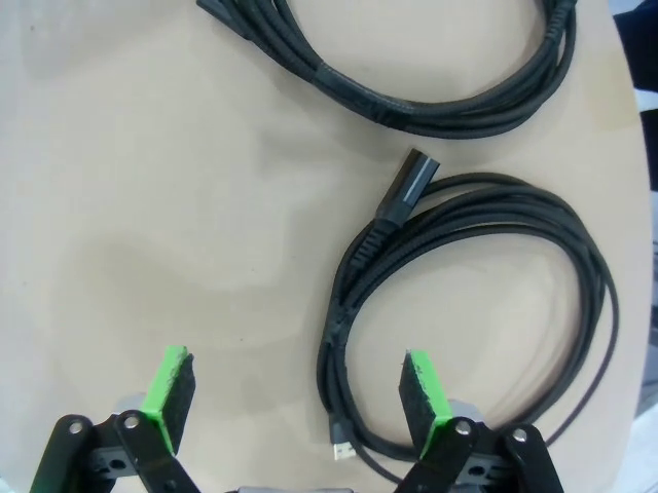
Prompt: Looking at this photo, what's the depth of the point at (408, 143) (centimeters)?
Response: I'd say 15.3 cm.

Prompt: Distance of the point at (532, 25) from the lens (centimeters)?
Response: Depth: 13.8 cm.

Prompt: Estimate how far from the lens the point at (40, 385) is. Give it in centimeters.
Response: Looks like 18.4 cm.

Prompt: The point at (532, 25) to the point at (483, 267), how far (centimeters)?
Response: ~12.5 cm

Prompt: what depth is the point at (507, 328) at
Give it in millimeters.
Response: The depth is 181 mm.

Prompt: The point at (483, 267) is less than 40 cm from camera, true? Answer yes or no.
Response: Yes

